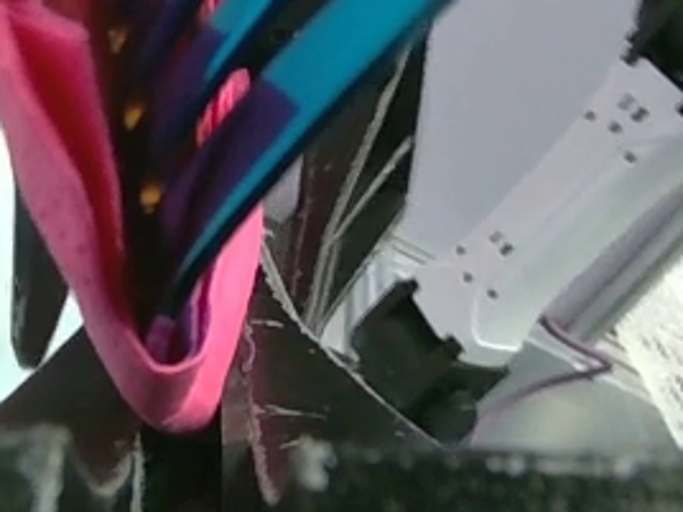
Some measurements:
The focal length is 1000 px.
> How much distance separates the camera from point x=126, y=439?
The camera is 7.8 centimetres from point x=126, y=439.
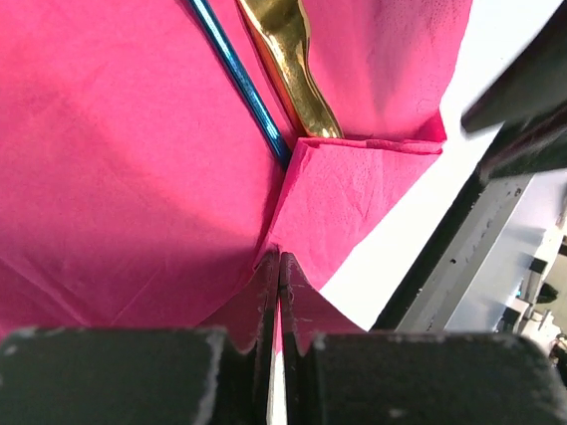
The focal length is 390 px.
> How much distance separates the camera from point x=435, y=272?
The camera is 31.9 centimetres from point x=435, y=272.
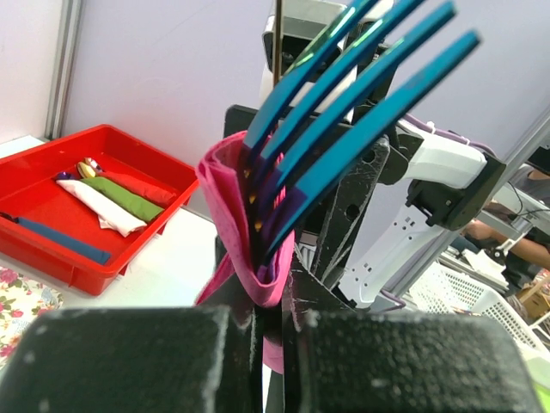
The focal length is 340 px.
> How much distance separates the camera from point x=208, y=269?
The camera is 71.1 centimetres from point x=208, y=269.
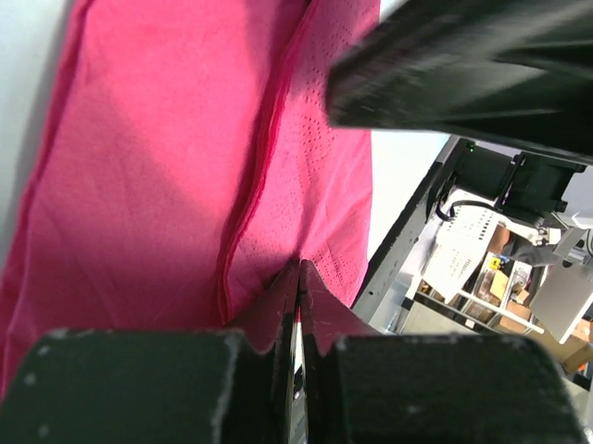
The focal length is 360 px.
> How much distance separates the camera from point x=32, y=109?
The camera is 4.9 centimetres from point x=32, y=109.
